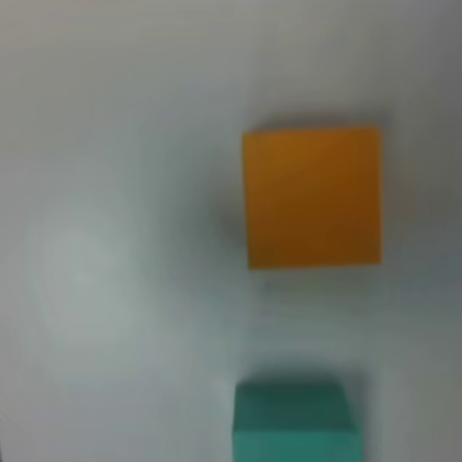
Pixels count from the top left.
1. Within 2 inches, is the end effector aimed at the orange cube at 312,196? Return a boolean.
true
